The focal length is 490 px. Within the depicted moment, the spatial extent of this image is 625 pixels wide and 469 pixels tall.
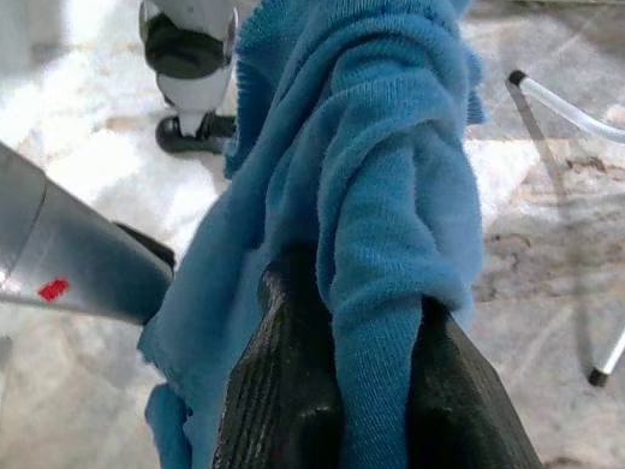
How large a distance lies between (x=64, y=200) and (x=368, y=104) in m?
0.272

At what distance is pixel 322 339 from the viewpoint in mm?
62

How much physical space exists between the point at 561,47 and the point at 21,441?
120.1 centimetres

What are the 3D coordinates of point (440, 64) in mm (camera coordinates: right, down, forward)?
(21, -28, 80)

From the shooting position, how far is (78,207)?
1.000 feet

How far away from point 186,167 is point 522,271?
62.5 centimetres

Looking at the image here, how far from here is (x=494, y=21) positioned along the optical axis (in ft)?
3.253

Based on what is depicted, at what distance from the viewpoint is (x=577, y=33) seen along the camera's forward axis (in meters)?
1.012

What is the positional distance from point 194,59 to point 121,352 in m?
0.488

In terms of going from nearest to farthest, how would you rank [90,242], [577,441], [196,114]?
[90,242], [196,114], [577,441]

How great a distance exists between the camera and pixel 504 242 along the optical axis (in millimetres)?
897

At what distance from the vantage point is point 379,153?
2.74 inches

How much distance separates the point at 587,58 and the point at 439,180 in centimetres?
112.1

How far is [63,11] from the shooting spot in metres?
0.884

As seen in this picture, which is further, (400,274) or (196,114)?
(196,114)

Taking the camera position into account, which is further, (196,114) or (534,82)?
(534,82)

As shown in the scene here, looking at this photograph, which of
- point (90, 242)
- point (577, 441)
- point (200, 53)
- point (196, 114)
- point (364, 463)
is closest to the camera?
point (364, 463)

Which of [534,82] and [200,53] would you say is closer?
[200,53]

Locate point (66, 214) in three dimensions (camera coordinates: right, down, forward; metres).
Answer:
(-0.147, -0.012, 0.291)

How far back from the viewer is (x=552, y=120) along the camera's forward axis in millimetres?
961

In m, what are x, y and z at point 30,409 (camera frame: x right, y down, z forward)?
(-0.433, 0.269, 0.740)

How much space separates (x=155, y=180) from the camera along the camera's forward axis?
834 mm
